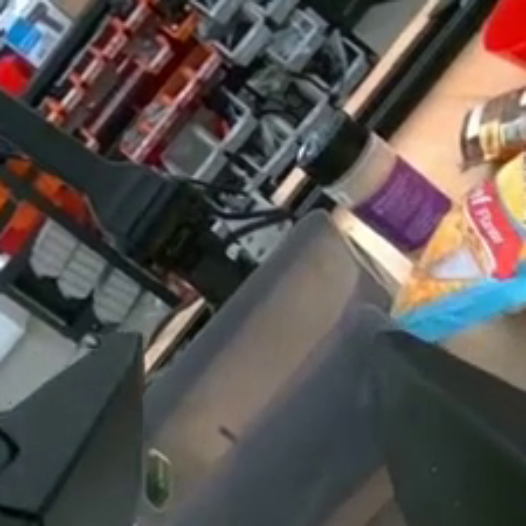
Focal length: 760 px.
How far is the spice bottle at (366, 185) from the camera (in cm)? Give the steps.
Real size: about 4.4 cm
Endpoints: (349, 208), (394, 151)
Size in the image = sqrt((394 - 349)^2 + (208 - 151)^2) = 73 px
Distance from the camera = focal length * real size / size in the image = 760 * 4.4 / 73 = 45.8 cm
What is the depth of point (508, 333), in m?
0.386
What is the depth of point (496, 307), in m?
0.329
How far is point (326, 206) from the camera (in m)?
0.691
